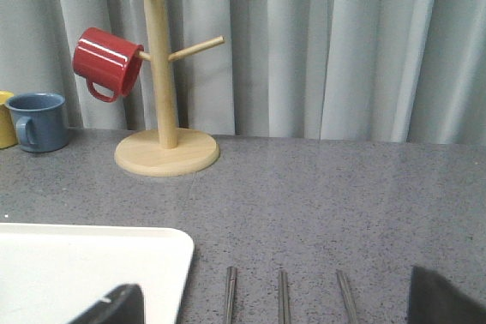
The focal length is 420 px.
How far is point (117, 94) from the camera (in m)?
0.563
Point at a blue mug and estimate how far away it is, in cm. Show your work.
Position in the image: (37, 111)
Edges: (34, 92), (40, 152)
Span in pixels = √((40 − 34)² + (152 − 92)²) = 60 px
True span ≈ 9.0 cm
Distance = focal length × true span / span in pixels = 420 × 9.0 / 60 = 63.0 cm
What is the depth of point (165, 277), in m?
0.398
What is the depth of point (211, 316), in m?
0.360
